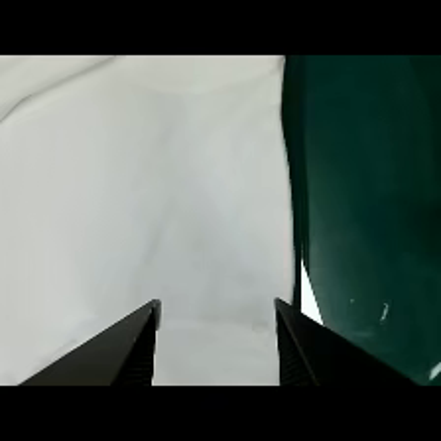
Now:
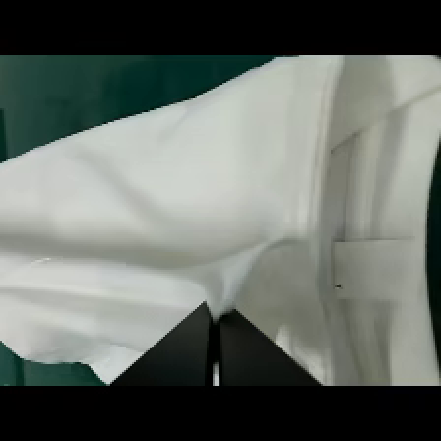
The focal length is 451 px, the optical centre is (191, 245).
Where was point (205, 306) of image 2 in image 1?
on the gripper
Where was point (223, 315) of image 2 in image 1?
on the gripper
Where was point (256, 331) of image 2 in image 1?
on the gripper
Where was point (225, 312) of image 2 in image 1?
on the gripper
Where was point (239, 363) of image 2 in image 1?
on the gripper
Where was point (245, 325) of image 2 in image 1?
on the gripper
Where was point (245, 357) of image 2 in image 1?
on the gripper
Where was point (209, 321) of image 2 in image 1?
on the gripper
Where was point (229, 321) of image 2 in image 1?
on the gripper
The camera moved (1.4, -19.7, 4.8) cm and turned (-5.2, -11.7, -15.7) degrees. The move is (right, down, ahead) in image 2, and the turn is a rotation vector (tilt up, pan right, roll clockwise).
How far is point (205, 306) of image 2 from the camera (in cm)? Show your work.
Same point in image 1: it moves with the camera, so can't triangulate
Estimated depth ≈ 15.8 cm
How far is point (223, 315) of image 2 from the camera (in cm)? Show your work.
Same point in image 1: it moves with the camera, so can't triangulate
Estimated depth ≈ 14.9 cm
